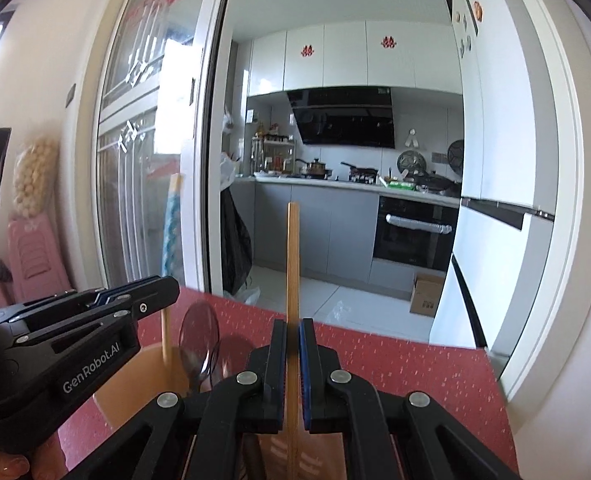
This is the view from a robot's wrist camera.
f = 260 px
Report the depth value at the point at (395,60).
Estimated at 1.51 m.
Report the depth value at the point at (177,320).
Estimated at 0.41 m.
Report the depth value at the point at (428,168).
Estimated at 1.93 m.
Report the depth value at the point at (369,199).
Estimated at 1.73 m.
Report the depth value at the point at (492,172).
Estimated at 0.54 m.
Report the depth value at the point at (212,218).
Estimated at 0.54 m.
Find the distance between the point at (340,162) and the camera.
2.25 m, roughly.
